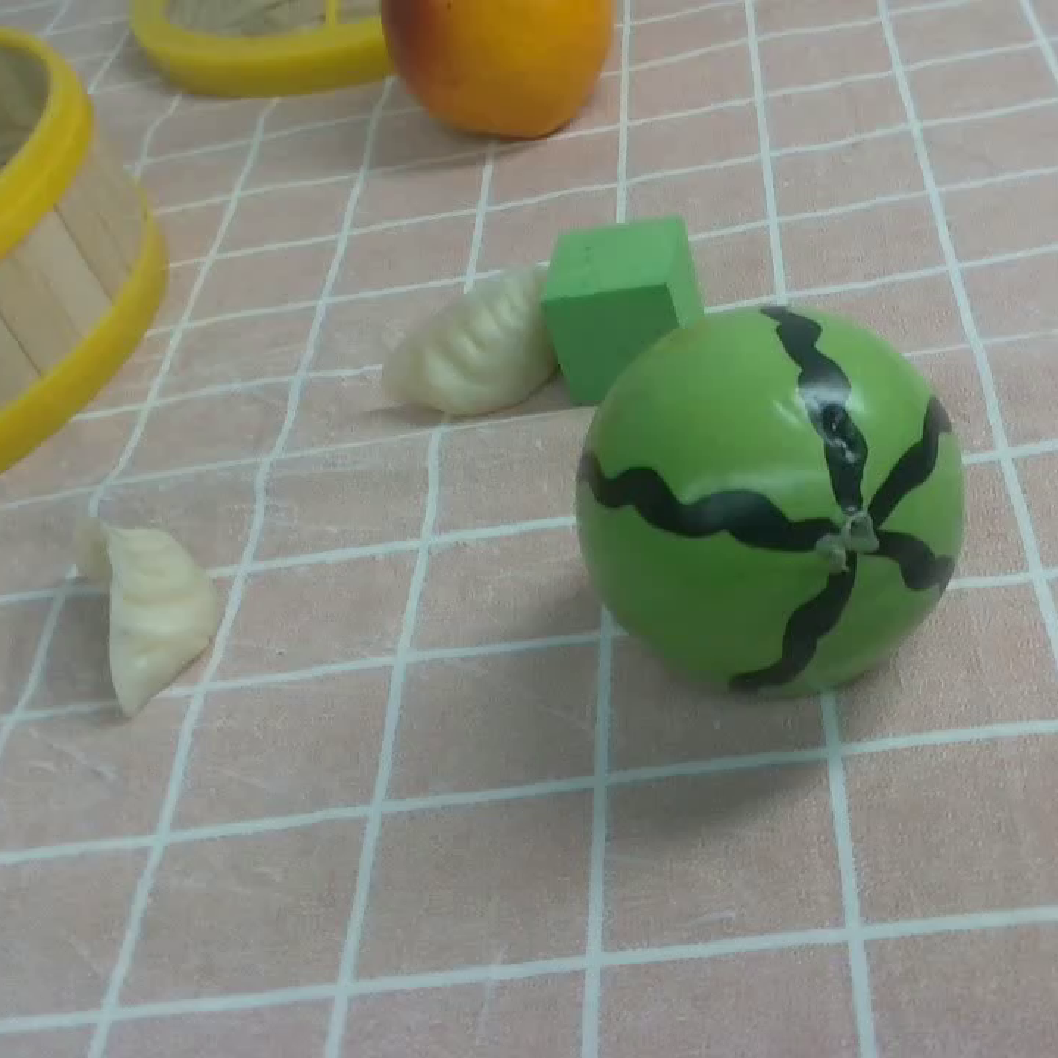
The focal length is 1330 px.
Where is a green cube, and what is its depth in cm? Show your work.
Pixel: (617, 318)
Edge pixels: (546, 324), (698, 291)
Apparent size = sqrt((698 - 546)^2 + (324 - 291)^2) = 156 px
Physical size ≈ 4.2 cm
Depth = focal length * physical size / apparent size = 1330 * 4.2 / 156 = 35.8 cm
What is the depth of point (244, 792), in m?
0.30
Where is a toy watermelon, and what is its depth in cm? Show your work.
Pixel: (770, 501)
Edge pixels: (575, 499), (964, 499)
Apparent size = 964 - 575 = 389 px
Physical size ≈ 7.4 cm
Depth = focal length * physical size / apparent size = 1330 * 7.4 / 389 = 25.3 cm
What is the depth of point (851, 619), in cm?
24.4
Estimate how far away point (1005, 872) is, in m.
0.25
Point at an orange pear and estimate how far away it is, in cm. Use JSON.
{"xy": [500, 59], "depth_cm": 45.6}
